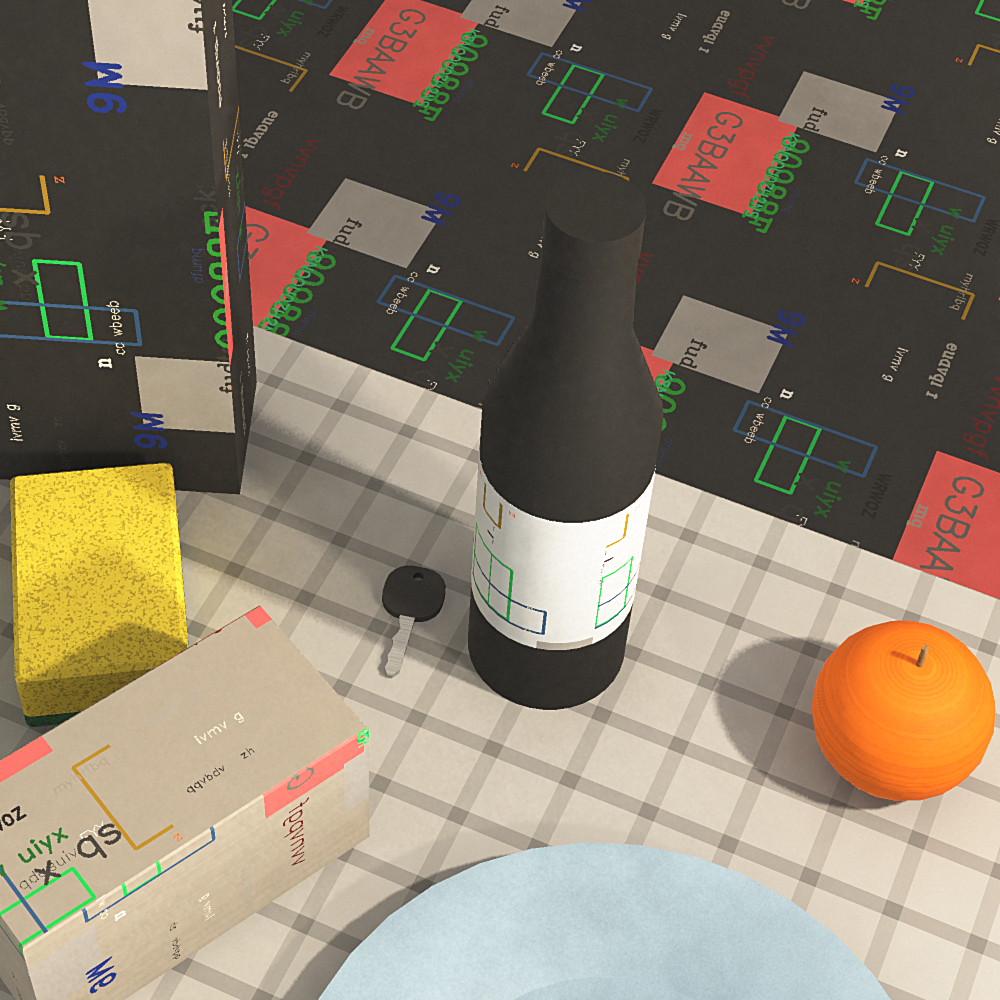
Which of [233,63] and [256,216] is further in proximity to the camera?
[256,216]

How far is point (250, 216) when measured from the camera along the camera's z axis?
5.902 ft

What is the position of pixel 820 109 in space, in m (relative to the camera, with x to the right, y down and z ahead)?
(0.285, -0.347, 1.914)

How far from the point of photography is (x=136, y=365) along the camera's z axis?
79.6 centimetres

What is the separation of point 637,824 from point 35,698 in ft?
0.724

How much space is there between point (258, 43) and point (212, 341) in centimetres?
120.7

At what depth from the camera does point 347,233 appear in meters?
1.792

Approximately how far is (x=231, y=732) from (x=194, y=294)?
6.40 inches

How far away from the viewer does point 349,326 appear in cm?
172.8

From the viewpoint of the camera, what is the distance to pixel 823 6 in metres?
2.002

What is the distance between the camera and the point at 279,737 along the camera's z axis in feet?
2.307

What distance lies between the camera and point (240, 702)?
0.711 metres

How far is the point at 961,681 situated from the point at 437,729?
0.624ft

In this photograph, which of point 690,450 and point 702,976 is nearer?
point 702,976

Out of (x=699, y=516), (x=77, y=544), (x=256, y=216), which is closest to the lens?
(x=77, y=544)

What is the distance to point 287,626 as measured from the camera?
0.819m

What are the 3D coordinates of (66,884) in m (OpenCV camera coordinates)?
(-0.134, 0.119, 0.667)
